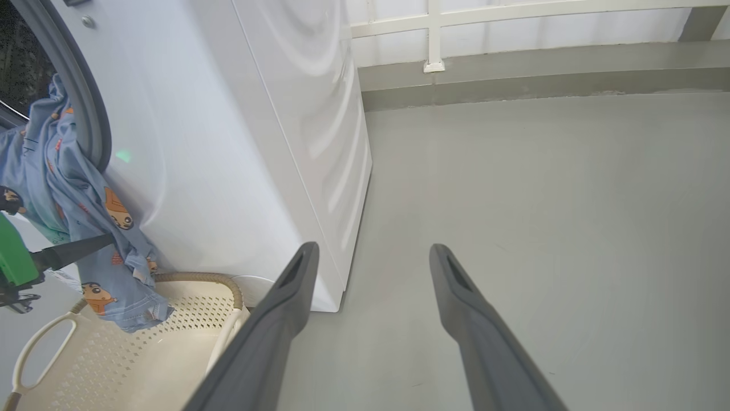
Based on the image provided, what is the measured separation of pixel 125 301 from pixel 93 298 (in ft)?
0.109

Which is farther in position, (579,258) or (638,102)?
(638,102)

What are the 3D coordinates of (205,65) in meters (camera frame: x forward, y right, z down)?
(0.179, -0.105, -0.089)

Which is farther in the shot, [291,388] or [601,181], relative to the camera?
[601,181]

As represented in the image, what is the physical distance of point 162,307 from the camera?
15.01 inches

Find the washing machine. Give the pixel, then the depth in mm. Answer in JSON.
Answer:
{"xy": [228, 142], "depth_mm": 220}

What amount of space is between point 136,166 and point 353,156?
12.36 inches

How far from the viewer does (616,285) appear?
0.381 meters

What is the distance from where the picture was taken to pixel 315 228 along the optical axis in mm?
334

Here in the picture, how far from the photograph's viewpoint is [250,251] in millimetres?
333

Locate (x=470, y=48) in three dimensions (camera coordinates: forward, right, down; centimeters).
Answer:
(89.4, 33.7, -49.4)

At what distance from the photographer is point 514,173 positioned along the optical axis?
0.575 metres

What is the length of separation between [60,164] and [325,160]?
28.4 centimetres

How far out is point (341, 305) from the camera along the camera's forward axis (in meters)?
0.444

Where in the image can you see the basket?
(45, 337)

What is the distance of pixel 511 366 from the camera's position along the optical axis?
5.6 centimetres

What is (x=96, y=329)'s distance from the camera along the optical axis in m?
0.396

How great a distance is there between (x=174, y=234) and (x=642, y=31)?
1.274 m

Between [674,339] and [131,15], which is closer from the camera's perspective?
[131,15]
